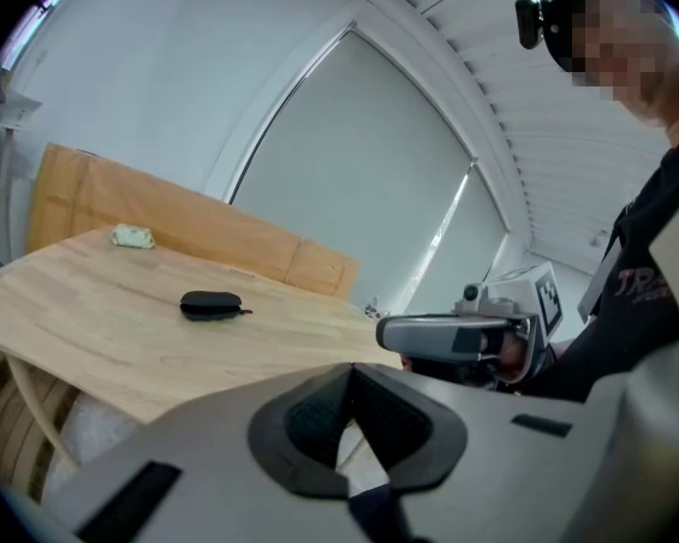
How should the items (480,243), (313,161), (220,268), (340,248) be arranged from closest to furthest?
(220,268) < (313,161) < (340,248) < (480,243)

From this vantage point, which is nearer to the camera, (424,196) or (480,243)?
(424,196)

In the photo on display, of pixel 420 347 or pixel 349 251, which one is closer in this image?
pixel 420 347

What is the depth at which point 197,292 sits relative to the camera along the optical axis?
0.398 metres

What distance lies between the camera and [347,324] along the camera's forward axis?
79.3 centimetres

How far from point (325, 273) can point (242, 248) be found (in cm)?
46.6

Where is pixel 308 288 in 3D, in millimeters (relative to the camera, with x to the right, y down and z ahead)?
(-179, 99, 1024)

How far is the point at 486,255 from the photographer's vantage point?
226.8cm

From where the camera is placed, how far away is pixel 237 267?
79.9cm

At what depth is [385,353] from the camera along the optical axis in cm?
67.7

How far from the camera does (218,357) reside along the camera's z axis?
1.039 feet

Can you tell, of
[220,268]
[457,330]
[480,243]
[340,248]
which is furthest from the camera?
[480,243]

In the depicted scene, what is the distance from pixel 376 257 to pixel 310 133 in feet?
3.190

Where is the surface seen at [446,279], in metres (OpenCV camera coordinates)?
(1.257, 0.085, 1.935)

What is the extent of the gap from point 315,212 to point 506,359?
44.43 inches

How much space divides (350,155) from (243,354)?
1.217 m

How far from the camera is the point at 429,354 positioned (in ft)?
0.372

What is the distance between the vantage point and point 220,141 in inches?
24.83

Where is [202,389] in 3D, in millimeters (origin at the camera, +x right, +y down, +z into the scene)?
(-235, 197, 232)

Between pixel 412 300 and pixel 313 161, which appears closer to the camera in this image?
pixel 313 161

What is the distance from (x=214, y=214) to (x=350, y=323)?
78.5cm

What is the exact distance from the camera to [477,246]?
2.081m

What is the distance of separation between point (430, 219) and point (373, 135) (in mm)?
899
